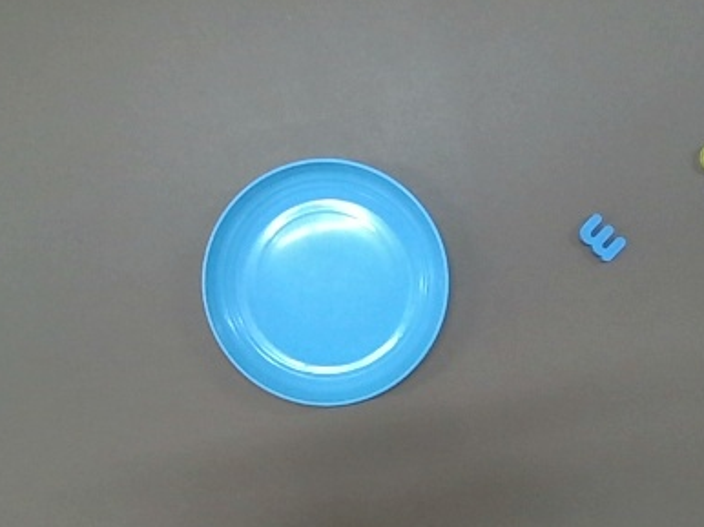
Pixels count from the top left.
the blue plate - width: 20 centimetres
